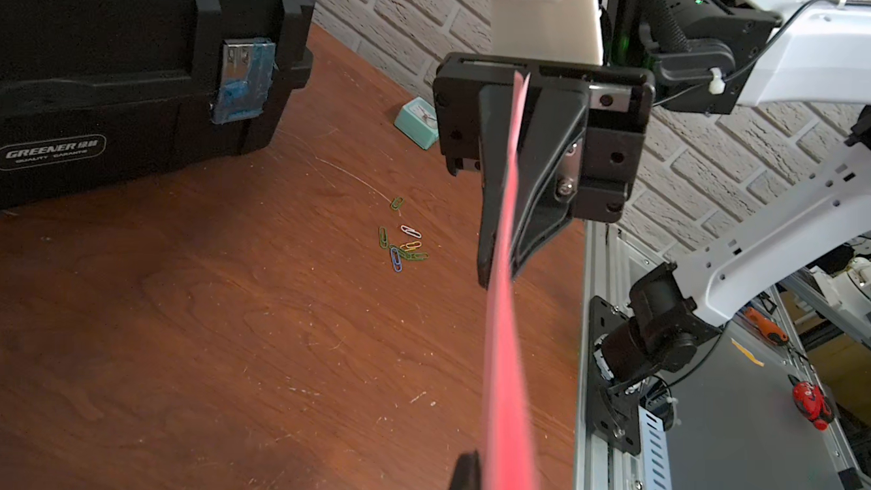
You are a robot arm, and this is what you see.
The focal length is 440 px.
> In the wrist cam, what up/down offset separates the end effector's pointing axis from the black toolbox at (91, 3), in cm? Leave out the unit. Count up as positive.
7.6
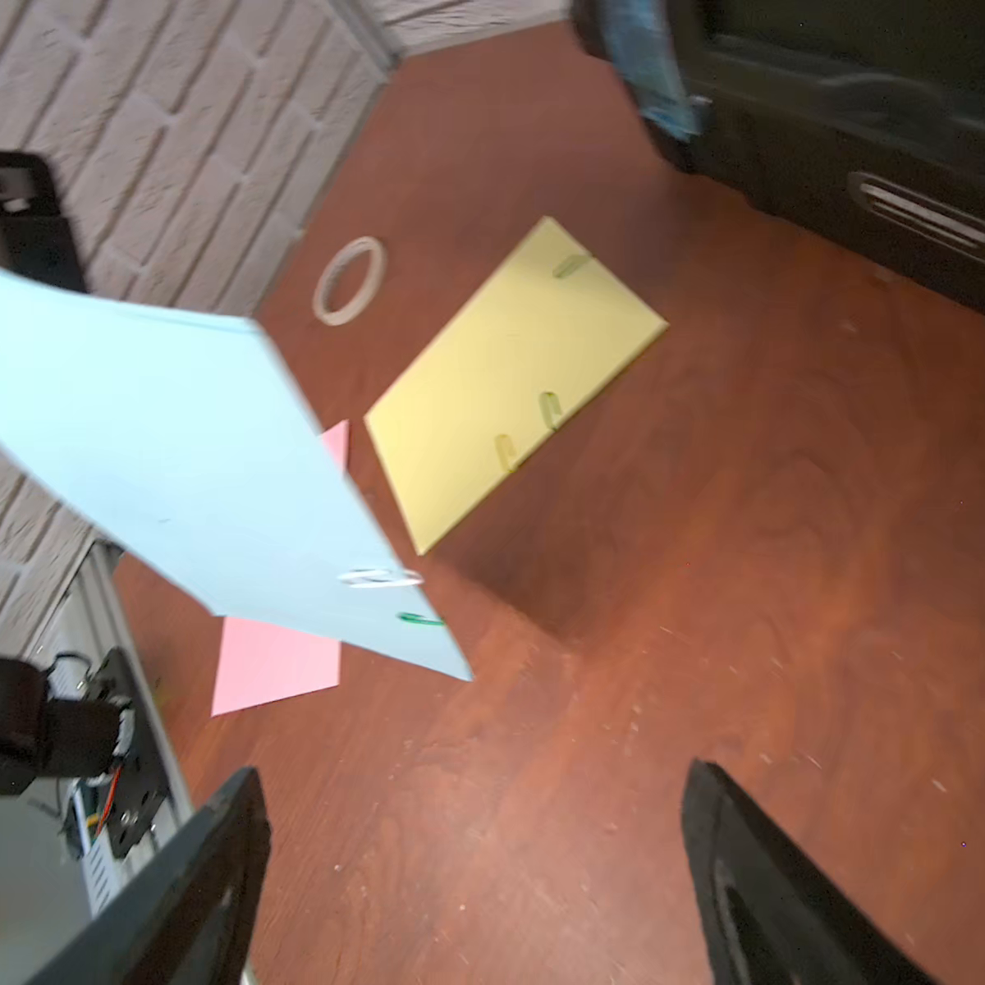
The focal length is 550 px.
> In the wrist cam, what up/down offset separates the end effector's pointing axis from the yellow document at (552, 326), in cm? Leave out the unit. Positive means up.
1.1
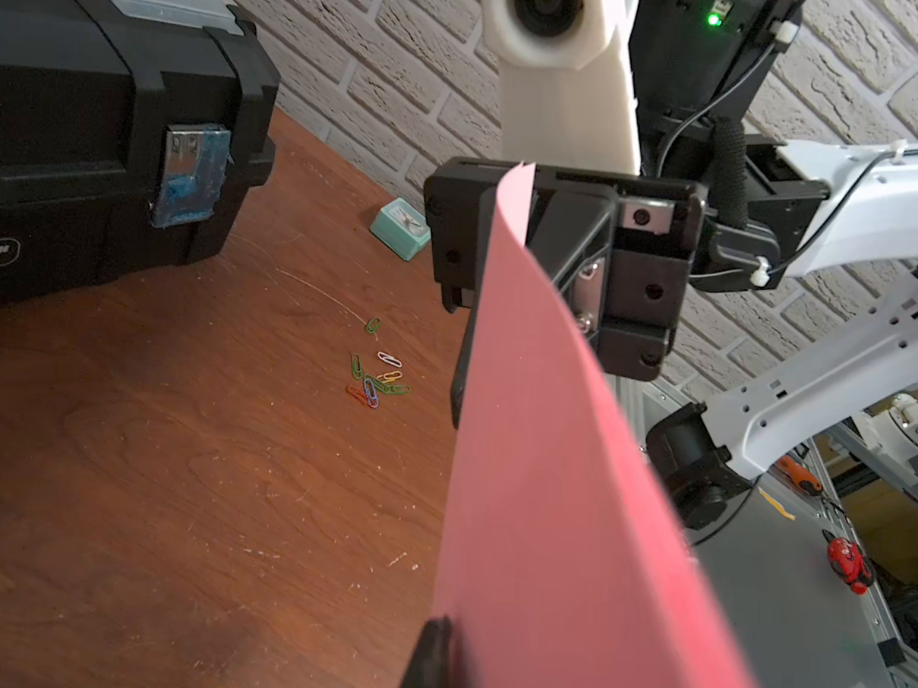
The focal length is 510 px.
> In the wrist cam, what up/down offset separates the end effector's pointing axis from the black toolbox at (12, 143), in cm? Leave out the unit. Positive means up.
5.5
